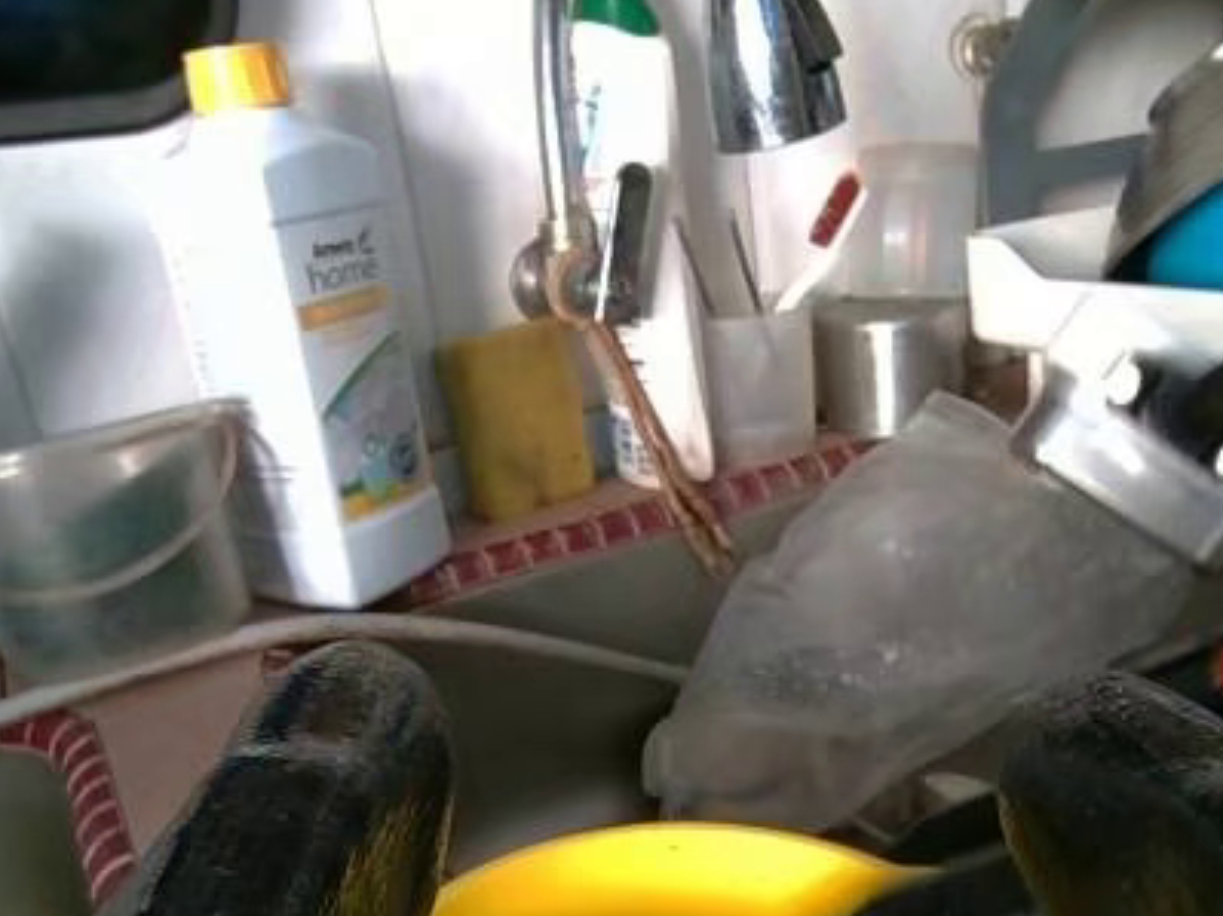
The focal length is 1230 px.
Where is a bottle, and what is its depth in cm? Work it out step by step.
Pixel: (274, 197)
Edge pixels: (241, 45), (346, 605)
Span in the image = sqrt((346 - 241)^2 + (605 - 45)^2) = 570 px
Physical span ≈ 22.3 cm
Distance from the camera = focal length * physical span / span in the image = 1230 * 22.3 / 570 = 48.1 cm
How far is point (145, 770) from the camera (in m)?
0.418
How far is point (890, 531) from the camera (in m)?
0.577
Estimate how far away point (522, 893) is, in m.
0.226
